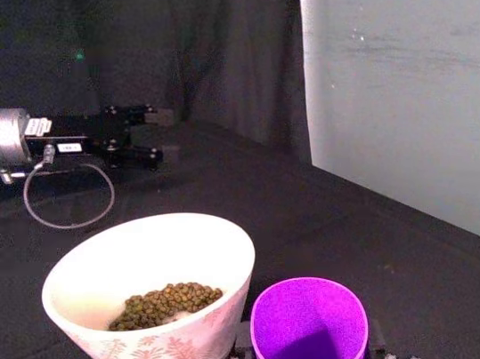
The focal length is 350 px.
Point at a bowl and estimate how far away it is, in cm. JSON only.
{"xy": [151, 356], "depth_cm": 18.8}
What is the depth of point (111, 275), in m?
0.270
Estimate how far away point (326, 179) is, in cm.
52.8
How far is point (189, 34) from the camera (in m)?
0.803
